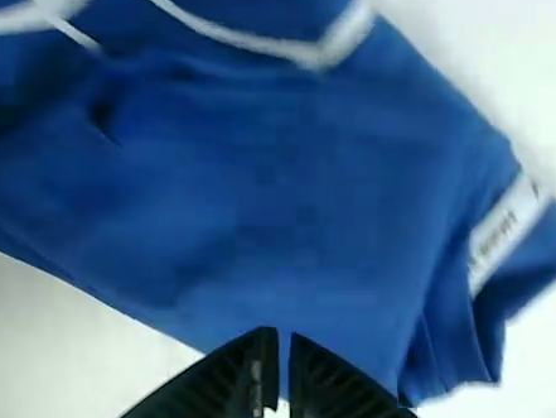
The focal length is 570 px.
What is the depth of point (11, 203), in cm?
15.7
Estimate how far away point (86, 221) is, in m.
0.159
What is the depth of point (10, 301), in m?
0.184
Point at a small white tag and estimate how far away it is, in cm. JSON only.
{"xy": [502, 231], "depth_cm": 15.2}
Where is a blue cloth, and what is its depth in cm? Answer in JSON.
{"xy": [222, 190], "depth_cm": 15.6}
